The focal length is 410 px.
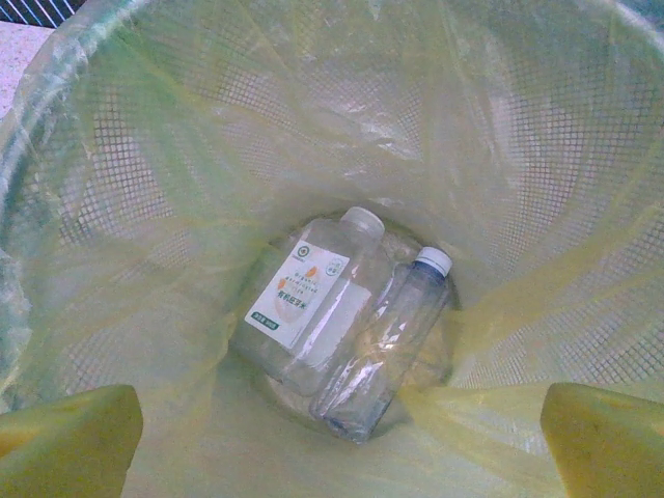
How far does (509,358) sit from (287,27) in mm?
240

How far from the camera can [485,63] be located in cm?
20.2

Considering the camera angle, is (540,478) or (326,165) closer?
(540,478)

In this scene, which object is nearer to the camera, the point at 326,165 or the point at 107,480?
the point at 107,480

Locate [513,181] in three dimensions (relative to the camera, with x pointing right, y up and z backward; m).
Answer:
(0.110, 0.044, -0.247)

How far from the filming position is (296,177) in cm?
31.5

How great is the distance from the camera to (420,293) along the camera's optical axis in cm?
36.4

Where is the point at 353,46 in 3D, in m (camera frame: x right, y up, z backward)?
(0.010, 0.107, -0.209)

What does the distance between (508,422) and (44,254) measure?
9.28 inches

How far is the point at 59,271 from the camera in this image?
0.14 meters

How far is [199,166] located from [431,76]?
0.14m

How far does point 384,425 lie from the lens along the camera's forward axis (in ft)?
1.12

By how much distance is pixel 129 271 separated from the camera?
191mm

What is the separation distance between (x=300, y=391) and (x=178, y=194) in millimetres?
189

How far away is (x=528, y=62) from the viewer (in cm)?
19.0

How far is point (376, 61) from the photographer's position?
220mm

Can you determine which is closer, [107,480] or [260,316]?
[107,480]

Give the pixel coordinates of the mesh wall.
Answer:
(519, 125)
